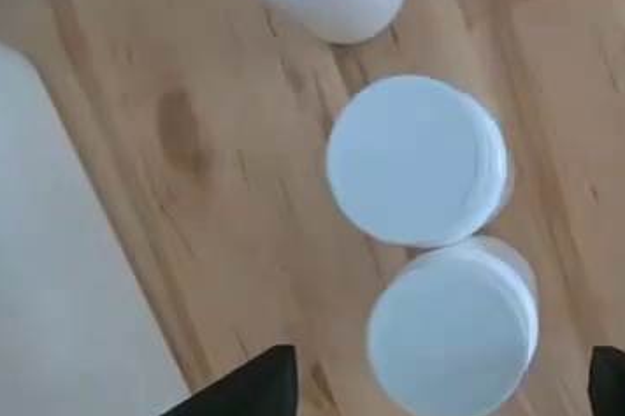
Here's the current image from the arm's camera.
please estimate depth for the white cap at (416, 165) 12.1 cm
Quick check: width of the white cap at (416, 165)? 3.9 cm
